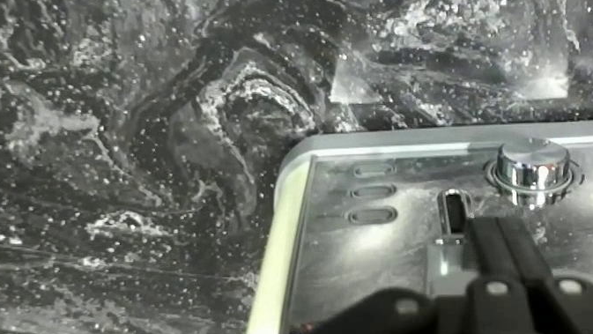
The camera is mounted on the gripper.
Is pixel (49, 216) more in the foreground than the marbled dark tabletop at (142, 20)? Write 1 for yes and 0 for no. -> 0
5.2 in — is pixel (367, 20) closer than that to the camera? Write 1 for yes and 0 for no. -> 0
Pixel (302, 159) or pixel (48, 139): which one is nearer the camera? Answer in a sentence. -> Pixel (302, 159) sits closer.
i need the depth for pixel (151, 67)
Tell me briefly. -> Depth: 12 in.
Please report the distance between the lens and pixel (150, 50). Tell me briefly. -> Looks like 12 in.
